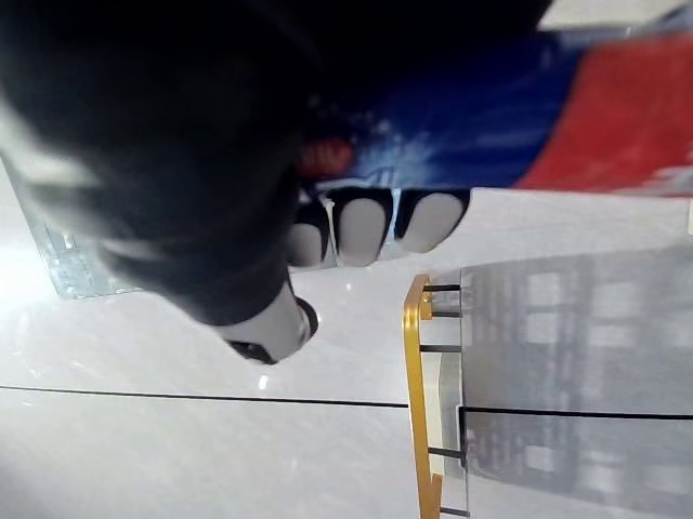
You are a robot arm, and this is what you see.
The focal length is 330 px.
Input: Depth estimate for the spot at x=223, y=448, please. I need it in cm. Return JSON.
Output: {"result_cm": 56}
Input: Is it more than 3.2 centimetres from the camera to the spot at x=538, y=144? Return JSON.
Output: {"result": true}
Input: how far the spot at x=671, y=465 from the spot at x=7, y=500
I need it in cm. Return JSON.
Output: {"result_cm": 160}
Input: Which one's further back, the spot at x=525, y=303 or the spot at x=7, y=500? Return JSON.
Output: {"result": "spot at x=7, y=500"}
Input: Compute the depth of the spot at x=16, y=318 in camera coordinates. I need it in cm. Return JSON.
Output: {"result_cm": 62}
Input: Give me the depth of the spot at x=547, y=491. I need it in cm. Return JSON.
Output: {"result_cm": 40}
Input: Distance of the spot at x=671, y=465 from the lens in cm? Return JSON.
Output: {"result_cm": 34}
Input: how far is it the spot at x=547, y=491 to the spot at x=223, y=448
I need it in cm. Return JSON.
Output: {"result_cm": 49}
